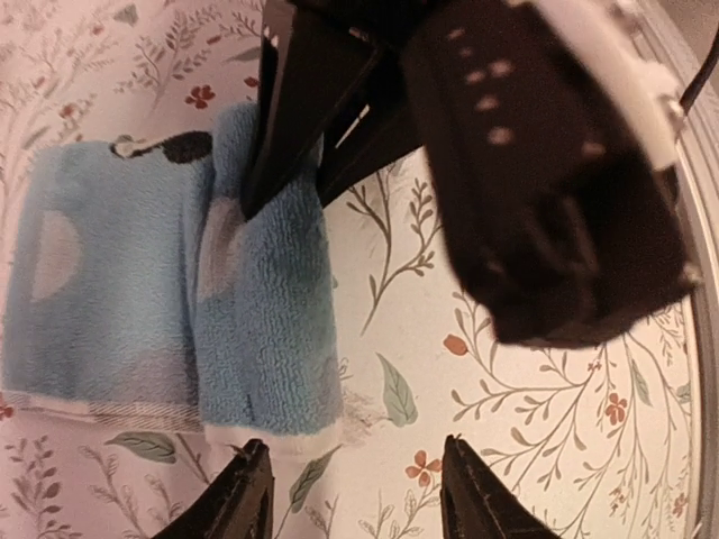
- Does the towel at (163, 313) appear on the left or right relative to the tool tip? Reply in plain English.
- Should be left.
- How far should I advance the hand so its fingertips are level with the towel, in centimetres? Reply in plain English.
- Roughly 5.8 cm.
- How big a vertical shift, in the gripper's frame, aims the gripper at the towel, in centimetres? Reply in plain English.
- You need 0.7 cm up.
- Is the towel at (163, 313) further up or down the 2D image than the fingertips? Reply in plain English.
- In the 2D image, the towel at (163, 313) appears further up.
